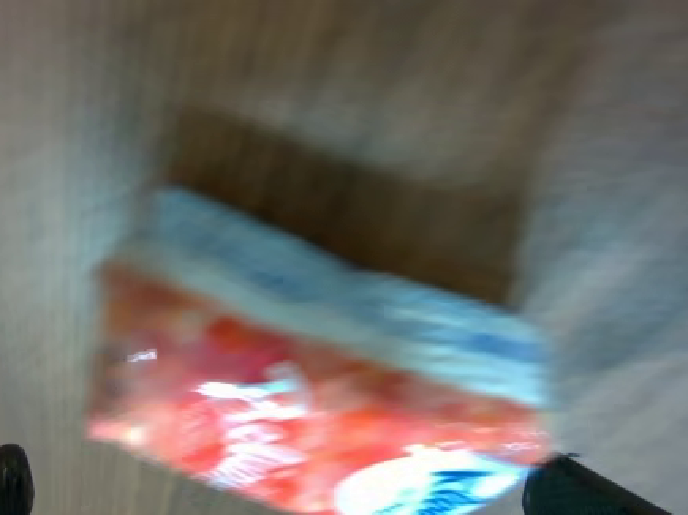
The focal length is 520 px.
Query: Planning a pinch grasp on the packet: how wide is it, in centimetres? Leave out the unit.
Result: 4.3
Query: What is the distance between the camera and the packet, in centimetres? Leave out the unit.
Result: 7.2
